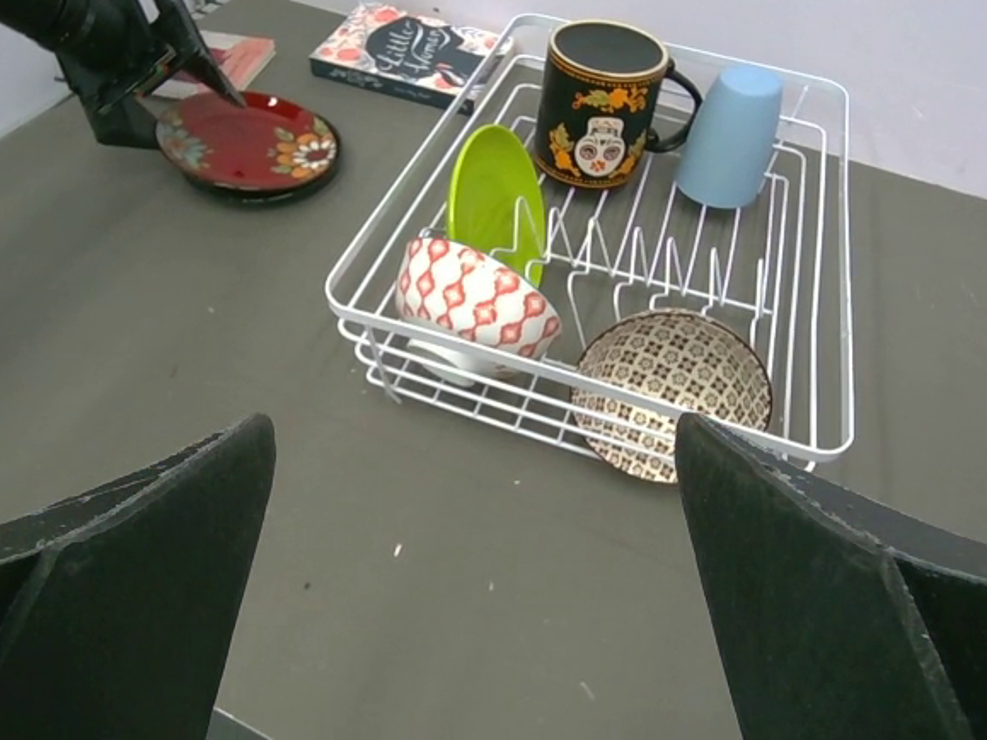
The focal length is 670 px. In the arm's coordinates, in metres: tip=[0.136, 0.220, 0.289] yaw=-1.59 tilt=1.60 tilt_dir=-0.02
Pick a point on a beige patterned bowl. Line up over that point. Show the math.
Beige patterned bowl: at (670, 355)
Where the gripper would land: (458, 719)
Offset right in the image ≈ 0.116 m
Offset up in the image ≈ 0.163 m
Image right, in the arm's axes = (cos(yaw), sin(yaw)) = (cos(-1.59), sin(-1.59)) = (-0.019, -1.000)
Image up, in the arm's axes = (-sin(yaw), cos(yaw)) = (1.000, -0.019)
Move = offset right · image right + offset up · image up = 0.116 · (-0.019, -1.000) + 0.163 · (1.000, -0.019) = (0.161, -0.119) m
New position = tip + move = (0.136, 0.220) + (0.161, -0.119) = (0.297, 0.101) m
Distance to move = √(0.161² + (-0.119)²) = 0.200 m
Lined up to begin with (within 0.02 m)? 0.200 ≥ 0.02, so no
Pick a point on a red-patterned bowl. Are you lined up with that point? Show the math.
Red-patterned bowl: at (454, 289)
Where the gripper would land: (458, 719)
Offset right in the image ≈ -0.010 m
Offset up in the image ≈ 0.198 m
Image right, in the arm's axes = (cos(yaw), sin(yaw)) = (cos(-1.59), sin(-1.59)) = (-0.019, -1.000)
Image up, in the arm's axes = (-sin(yaw), cos(yaw)) = (1.000, -0.019)
Move = offset right · image right + offset up · image up = -0.010 · (-0.019, -1.000) + 0.198 · (1.000, -0.019) = (0.198, 0.006) m
New position = tip + move = (0.136, 0.220) + (0.198, 0.006) = (0.334, 0.226) m
Distance to move = √(0.198² + 0.006²) = 0.198 m
Lined up (within 0.02 m)? 0.198 ≥ 0.02, so no
